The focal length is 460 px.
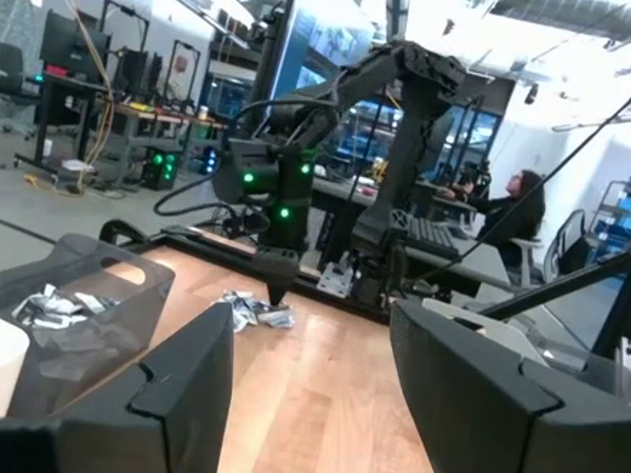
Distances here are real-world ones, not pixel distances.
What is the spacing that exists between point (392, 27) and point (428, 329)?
5102 millimetres

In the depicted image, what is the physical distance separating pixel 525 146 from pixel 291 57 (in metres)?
4.34

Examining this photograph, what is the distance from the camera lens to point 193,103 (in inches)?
199.06

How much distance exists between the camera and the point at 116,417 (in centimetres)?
5.6

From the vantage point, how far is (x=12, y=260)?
7.745 ft

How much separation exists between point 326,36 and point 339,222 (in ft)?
1.89

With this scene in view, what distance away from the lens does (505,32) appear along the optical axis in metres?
4.74

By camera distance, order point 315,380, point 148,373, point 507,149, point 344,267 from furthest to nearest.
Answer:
point 507,149 > point 344,267 > point 315,380 > point 148,373

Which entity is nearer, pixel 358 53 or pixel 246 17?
pixel 358 53

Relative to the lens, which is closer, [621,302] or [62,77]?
[621,302]

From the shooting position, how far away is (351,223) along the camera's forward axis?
1.10m

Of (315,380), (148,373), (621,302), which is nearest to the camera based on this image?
(148,373)

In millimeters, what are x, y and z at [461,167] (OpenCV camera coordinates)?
(1435, -683, 4782)

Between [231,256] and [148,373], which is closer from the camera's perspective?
[148,373]

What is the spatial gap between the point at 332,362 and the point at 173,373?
0.53m

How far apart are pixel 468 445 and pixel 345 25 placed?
1499 mm

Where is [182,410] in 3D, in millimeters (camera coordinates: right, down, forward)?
(-19, 25, 64)

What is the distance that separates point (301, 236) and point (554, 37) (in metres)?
5.08

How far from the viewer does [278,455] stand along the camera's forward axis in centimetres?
38.2

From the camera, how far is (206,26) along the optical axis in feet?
16.52

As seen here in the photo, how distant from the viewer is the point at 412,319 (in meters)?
0.10

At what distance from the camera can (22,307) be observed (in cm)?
40.4

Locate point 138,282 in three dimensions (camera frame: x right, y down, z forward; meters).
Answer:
(-0.210, 0.054, 0.529)
